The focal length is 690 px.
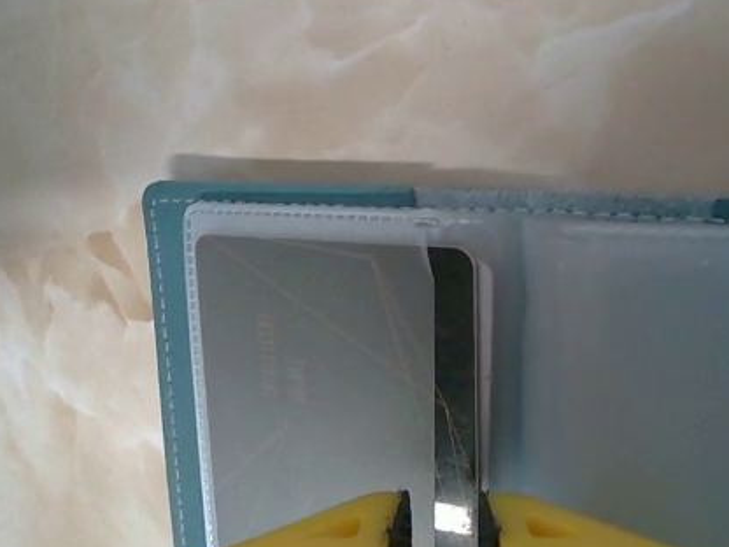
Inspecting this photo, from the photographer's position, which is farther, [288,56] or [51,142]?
[51,142]

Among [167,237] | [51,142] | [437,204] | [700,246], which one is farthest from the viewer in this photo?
[51,142]

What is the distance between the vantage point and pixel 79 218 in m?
0.161

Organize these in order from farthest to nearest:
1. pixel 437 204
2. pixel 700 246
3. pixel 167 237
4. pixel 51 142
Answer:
1. pixel 51 142
2. pixel 167 237
3. pixel 437 204
4. pixel 700 246

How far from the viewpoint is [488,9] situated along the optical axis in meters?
0.097

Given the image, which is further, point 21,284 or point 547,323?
point 21,284

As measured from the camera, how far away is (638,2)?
85 millimetres

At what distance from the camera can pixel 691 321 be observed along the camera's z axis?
0.265 ft

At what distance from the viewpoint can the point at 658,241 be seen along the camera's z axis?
0.082 metres

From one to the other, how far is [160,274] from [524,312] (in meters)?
0.075

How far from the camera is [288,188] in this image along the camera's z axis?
123 mm

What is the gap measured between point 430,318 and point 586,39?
4.4 cm

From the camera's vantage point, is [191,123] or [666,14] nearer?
[666,14]

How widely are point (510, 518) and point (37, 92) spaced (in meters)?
0.140

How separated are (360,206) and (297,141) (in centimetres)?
2.0

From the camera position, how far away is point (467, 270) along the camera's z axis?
96 mm

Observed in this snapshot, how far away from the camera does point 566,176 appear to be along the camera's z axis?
9.4cm

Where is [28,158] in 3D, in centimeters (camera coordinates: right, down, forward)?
(-7.7, -2.7, 16.8)

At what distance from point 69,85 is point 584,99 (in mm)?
114

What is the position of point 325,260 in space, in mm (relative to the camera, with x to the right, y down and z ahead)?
(-6, -2, 110)

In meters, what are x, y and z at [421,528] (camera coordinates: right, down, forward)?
(0.009, 0.040, 0.108)

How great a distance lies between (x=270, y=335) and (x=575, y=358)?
5.3 cm

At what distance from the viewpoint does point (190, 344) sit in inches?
5.19
